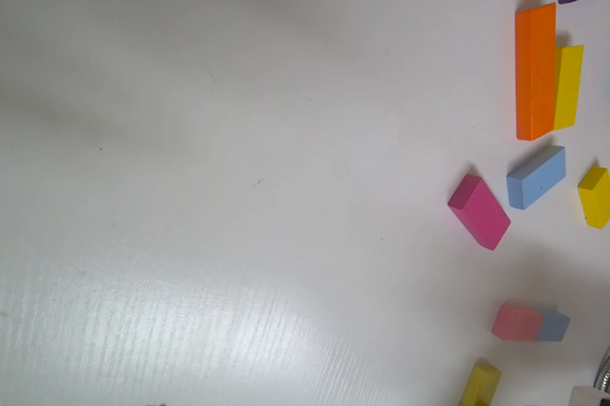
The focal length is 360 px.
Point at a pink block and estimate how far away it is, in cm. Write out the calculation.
Pixel: (475, 205)
Endpoints: (464, 225), (496, 199)
Size in pixels = sqrt((496 - 464)^2 + (225 - 199)^2) = 41 px
True size: about 3.3 cm
Distance from the camera = focal length * true size / size in pixels = 360 * 3.3 / 41 = 29.0 cm
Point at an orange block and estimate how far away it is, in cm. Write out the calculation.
Pixel: (535, 23)
Endpoints: (516, 71), (555, 71)
Size in pixels = 555 - 516 = 39 px
True size: about 3.0 cm
Distance from the camera = focal length * true size / size in pixels = 360 * 3.0 / 39 = 27.7 cm
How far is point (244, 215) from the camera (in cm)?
19.5
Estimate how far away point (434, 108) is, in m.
0.24
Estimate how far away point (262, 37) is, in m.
0.18
